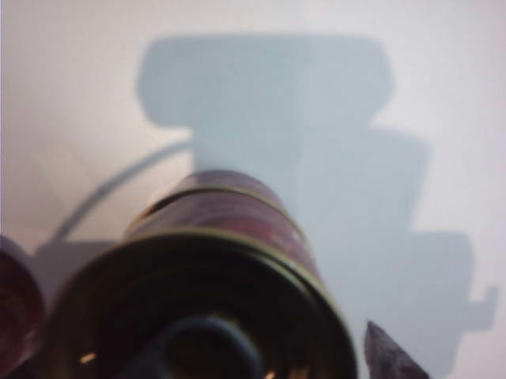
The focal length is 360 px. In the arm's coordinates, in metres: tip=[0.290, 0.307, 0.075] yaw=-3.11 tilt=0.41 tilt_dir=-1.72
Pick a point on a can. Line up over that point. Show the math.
Can: pixel (209, 275)
Going straight down, the gripper lands at: (227, 272)
Gap right in the picture: about -0.001 m
Gap up in the picture: about 0.027 m
Picture right, in the arm's axes = (cos(yaw), sin(yaw)) = (cos(-3.11), sin(-3.11)) = (-1.000, -0.032)
Picture up, in the arm's axes = (-sin(yaw), cos(yaw)) = (0.032, -1.000)
Move = gap right * picture right + gap up * picture up = -0.001 * (-1.000, -0.032) + 0.027 * (0.032, -1.000) = (0.002, -0.027) m
Target = tip + move = (0.290, 0.307) + (0.002, -0.027) = (0.292, 0.280) m
Distance to move = sqrt(0.002^2 + (-0.027)^2) = 0.027 m
Already lined up (within 0.02 m)? 0.027 >= 0.02, so no
